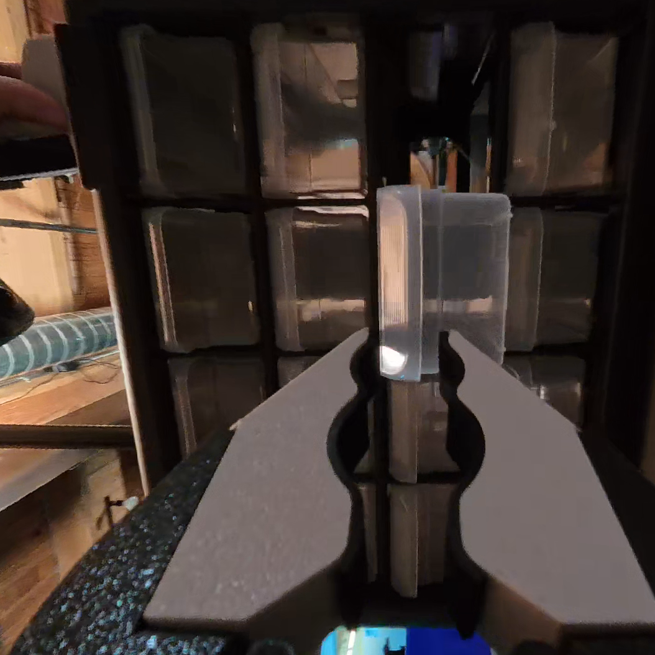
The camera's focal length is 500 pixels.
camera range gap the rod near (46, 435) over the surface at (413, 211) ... 96.0 cm
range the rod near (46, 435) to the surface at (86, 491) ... 314.4 cm
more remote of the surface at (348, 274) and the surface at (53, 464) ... the surface at (53, 464)
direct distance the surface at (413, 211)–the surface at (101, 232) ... 13.1 cm
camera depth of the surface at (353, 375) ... 11.3 cm
